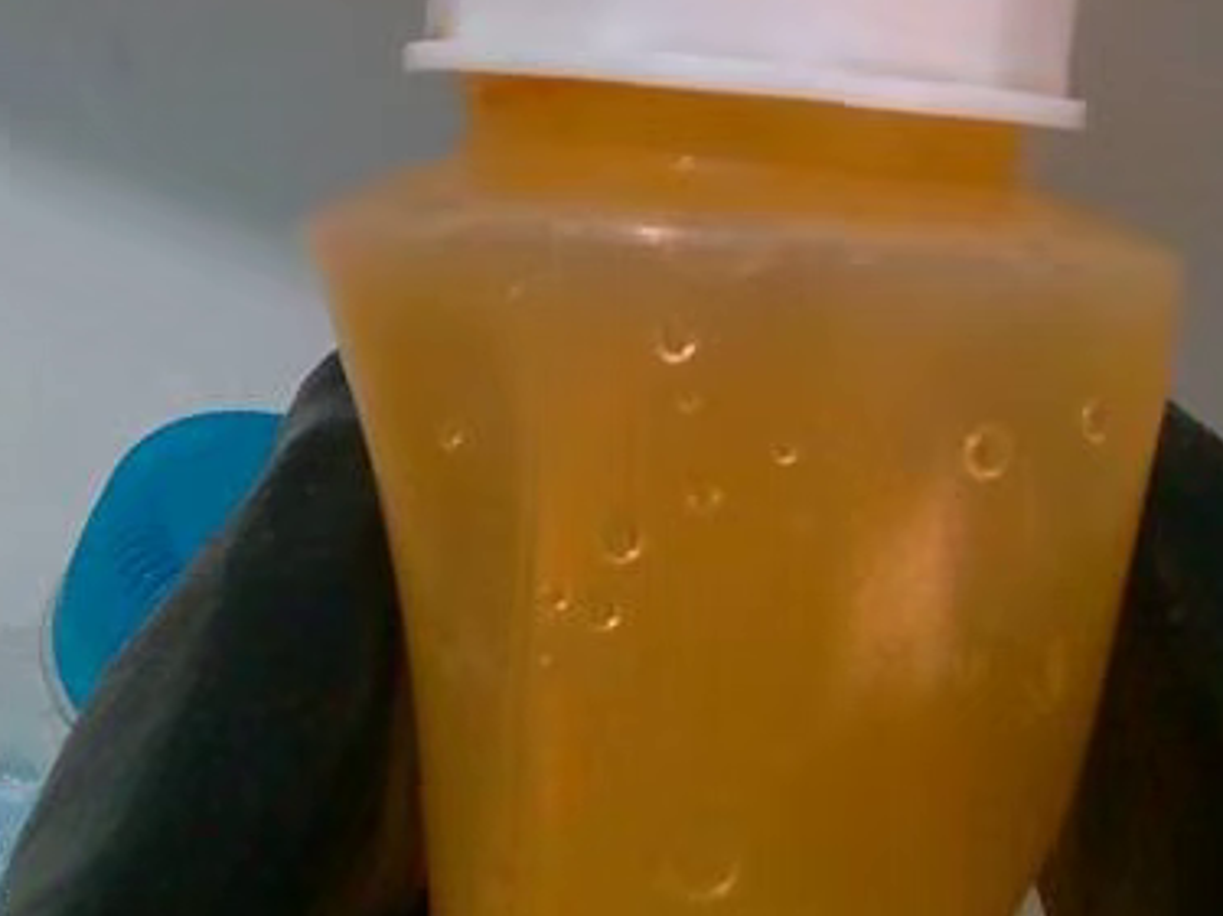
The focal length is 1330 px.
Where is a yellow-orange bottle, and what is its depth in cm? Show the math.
Pixel: (735, 845)
Edges: (379, 472), (1143, 472)
Span in pixels = 1143 - 379 = 764 px
Real span ≈ 3.6 cm
Depth = focal length * real span / span in pixels = 1330 * 3.6 / 764 = 6.3 cm
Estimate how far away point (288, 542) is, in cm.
6.2
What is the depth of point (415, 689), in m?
0.062
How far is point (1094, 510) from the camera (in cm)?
6.2
